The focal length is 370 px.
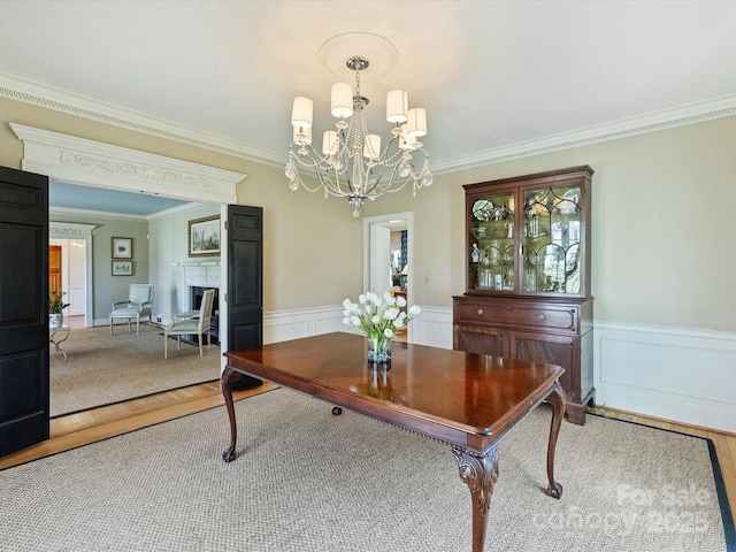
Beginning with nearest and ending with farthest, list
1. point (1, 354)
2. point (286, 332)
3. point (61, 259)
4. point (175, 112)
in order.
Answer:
point (1, 354) → point (175, 112) → point (286, 332) → point (61, 259)

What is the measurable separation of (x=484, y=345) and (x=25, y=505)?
134 inches

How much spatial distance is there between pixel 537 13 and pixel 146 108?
9.73 feet

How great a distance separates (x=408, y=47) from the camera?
2174mm

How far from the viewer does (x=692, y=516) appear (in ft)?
6.18

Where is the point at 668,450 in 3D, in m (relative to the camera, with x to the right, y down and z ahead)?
(2.11, 1.22, 2.58)

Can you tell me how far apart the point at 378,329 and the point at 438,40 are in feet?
5.54

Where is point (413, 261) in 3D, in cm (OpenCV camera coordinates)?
(59, -19, 475)

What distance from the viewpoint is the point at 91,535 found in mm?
1751

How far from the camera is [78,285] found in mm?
10102

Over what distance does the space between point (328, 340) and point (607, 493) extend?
1.96 meters

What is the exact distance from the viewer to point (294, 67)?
2.40 meters

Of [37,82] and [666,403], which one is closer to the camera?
[37,82]

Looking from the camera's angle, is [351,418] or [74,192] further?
[74,192]

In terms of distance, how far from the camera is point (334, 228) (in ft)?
16.6

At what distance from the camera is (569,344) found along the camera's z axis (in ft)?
10.2

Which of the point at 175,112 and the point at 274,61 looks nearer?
the point at 274,61

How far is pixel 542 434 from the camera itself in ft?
9.25

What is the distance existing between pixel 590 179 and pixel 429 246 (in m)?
1.84

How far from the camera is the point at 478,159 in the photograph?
13.6 feet

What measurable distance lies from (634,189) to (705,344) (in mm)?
1415

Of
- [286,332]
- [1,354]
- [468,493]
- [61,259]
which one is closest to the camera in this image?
[468,493]

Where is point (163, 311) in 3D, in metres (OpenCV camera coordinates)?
(-4.61, 0.79, 8.30)
